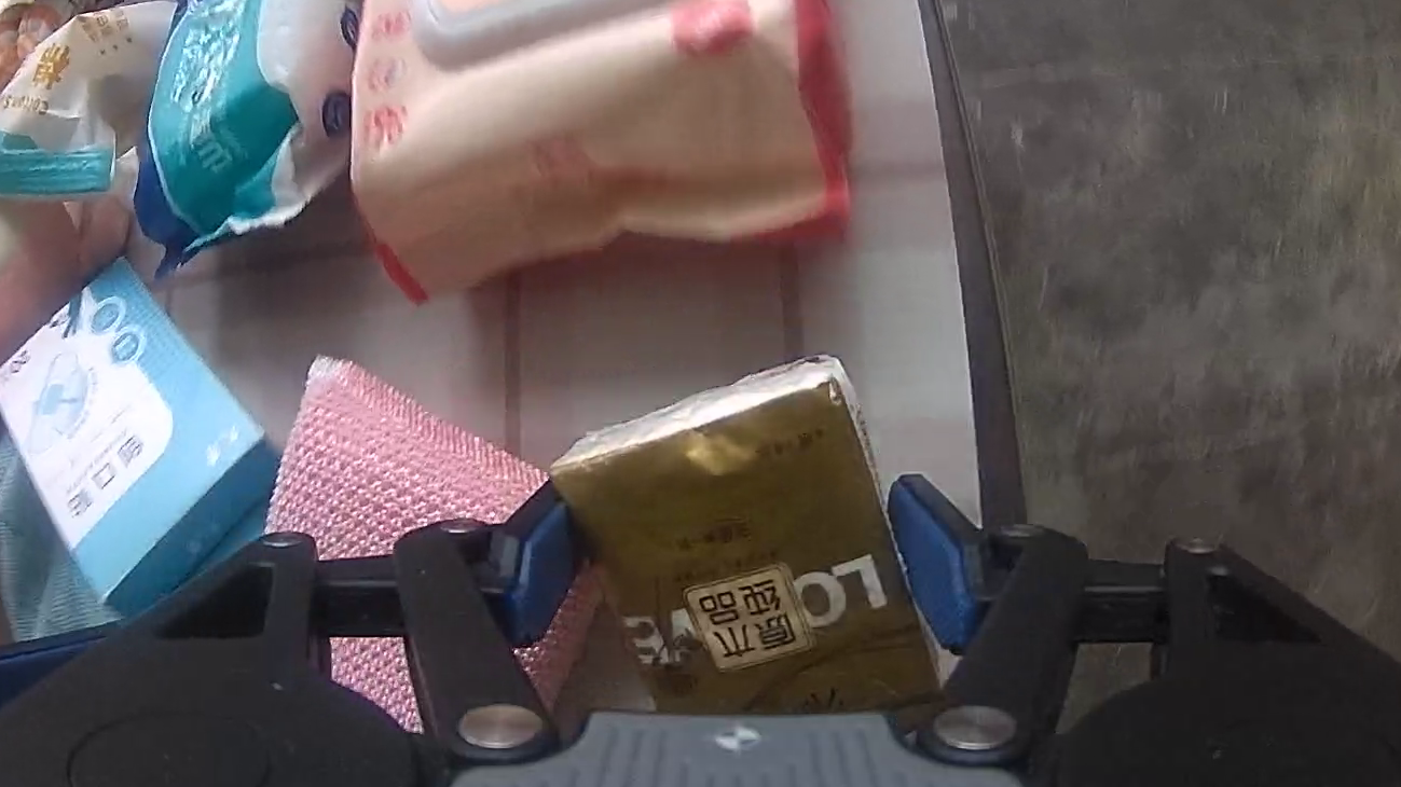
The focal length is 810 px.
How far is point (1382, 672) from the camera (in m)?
0.05
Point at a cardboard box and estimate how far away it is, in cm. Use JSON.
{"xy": [146, 459], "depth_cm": 17.8}
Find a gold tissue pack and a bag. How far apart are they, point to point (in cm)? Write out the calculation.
Gold tissue pack: at (733, 518), depth ≈ 11.9 cm
Bag: at (595, 45), depth ≈ 15.1 cm
Gap across the image ≈ 8.7 cm
Depth gap = 15.1 − 11.9 = 3.2 cm
Distance = √(gap across the image² + depth gap²) = √(8.7² + 3.2²) = 9.3 cm
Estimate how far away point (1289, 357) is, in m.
0.53
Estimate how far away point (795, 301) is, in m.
0.18
